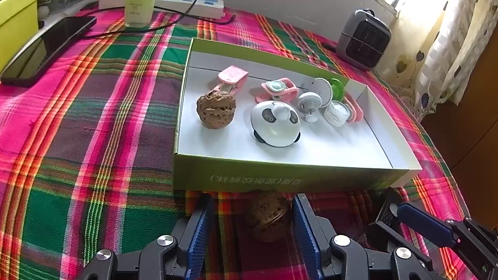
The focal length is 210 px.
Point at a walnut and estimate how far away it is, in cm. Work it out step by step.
Location: (216, 106)
Endpoints: (200, 117), (235, 99)
Size in pixels = √((235 - 200)² + (117 - 99)²) = 39 px
Physical size ≈ 3.0 cm
Depth = focal length × physical size / size in pixels = 210 × 3.0 / 39 = 16.2 cm
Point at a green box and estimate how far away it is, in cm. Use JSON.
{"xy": [367, 153], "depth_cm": 22.0}
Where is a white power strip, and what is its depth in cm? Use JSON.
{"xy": [207, 7], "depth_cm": 33.2}
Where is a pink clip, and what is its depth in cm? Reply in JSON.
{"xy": [232, 78], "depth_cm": 17.9}
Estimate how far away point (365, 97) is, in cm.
27.1
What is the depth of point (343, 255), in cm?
6.9
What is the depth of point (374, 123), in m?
0.256
